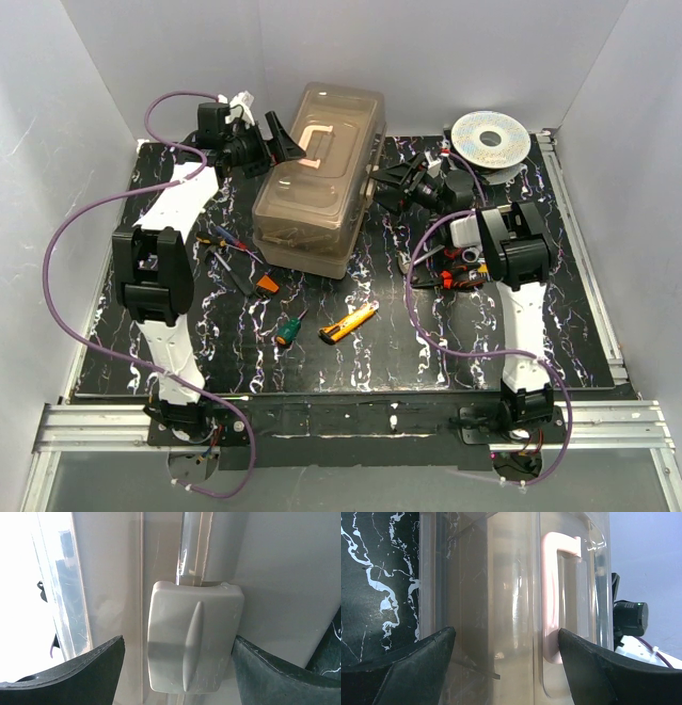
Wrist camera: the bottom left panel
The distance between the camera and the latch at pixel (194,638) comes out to 126mm.
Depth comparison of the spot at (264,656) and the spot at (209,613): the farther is the spot at (209,613).
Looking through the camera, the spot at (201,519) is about 104mm away.
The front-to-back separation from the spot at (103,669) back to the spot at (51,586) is 32mm.
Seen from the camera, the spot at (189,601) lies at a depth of 118mm.
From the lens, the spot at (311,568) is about 120mm away.
